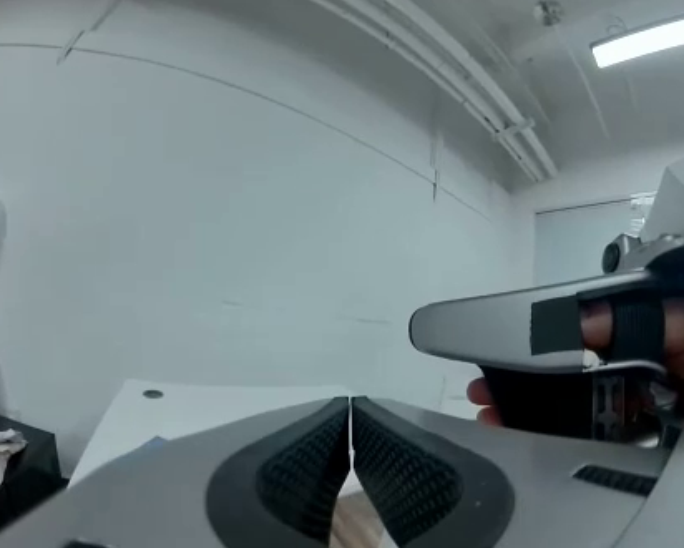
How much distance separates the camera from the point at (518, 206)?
2362 millimetres

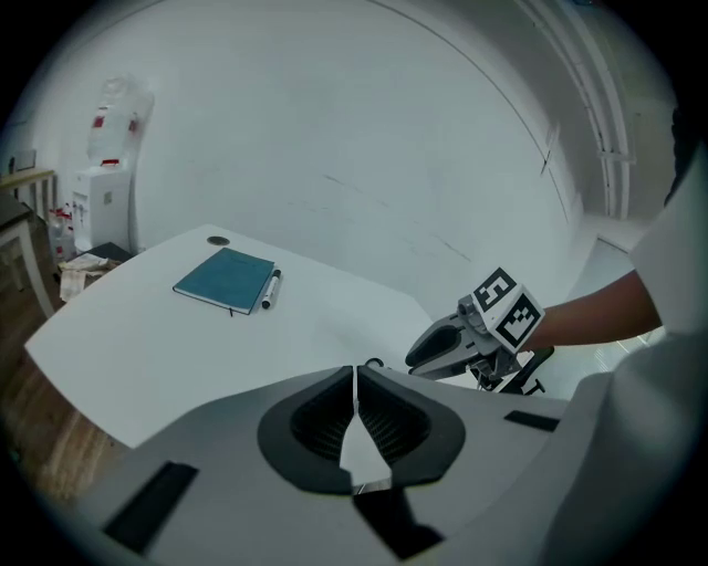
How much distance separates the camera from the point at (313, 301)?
389 millimetres

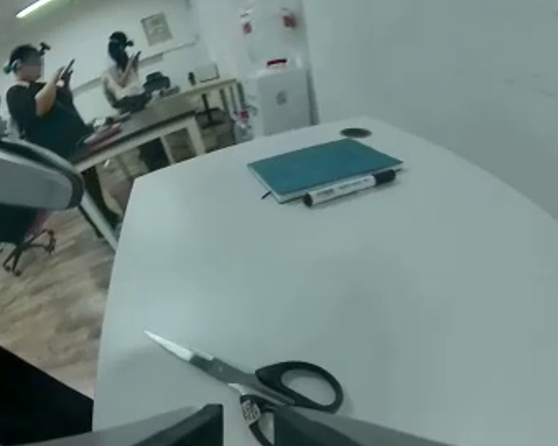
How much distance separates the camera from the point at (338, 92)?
1124 millimetres

